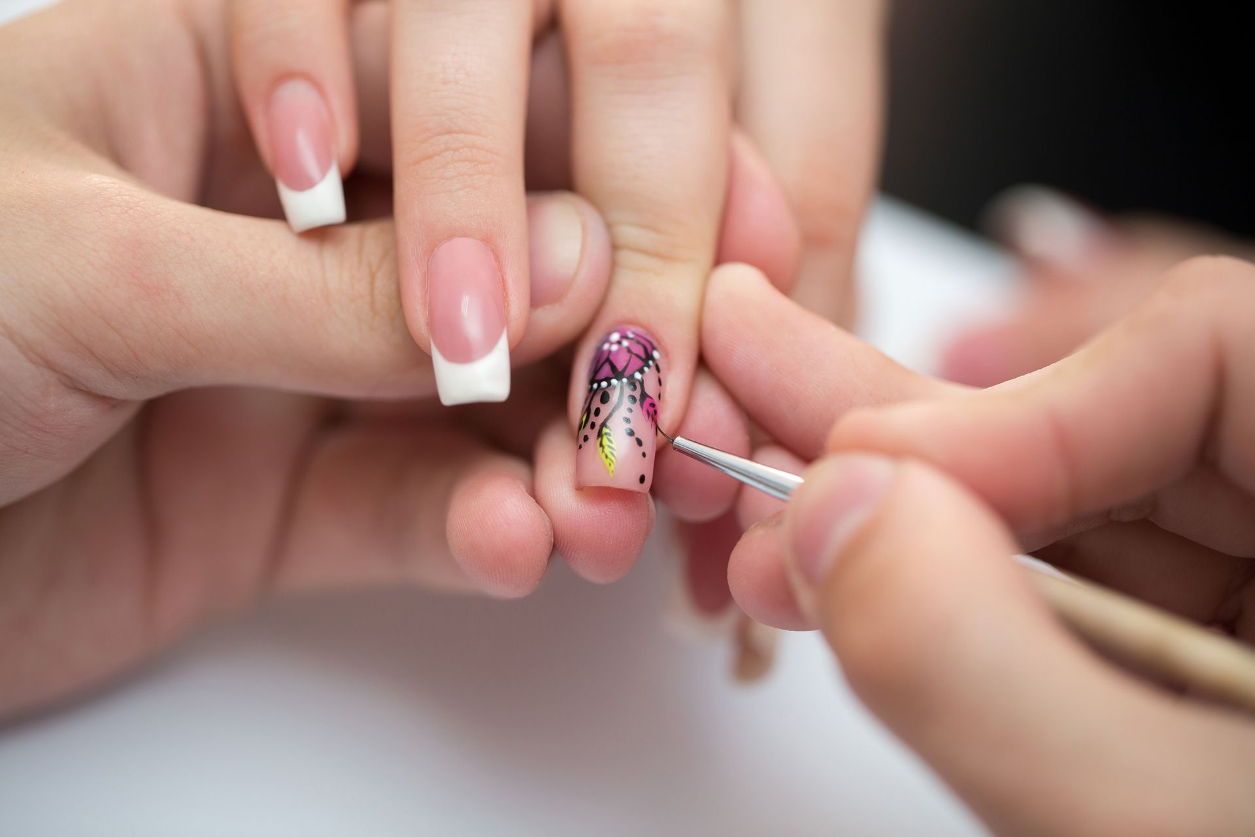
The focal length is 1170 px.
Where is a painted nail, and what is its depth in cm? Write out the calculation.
Pixel: (467, 323)
Edge pixels: (459, 239), (474, 402)
Apparent size = √((474 − 459)² + (402 − 239)²) = 164 px
Actual size ≈ 2.1 cm
Depth = focal length × actual size ÷ apparent size = 1170 × 2.1 ÷ 164 = 15.0 cm
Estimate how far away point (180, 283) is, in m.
0.148
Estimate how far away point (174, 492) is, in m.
0.189
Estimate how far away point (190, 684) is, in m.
0.187
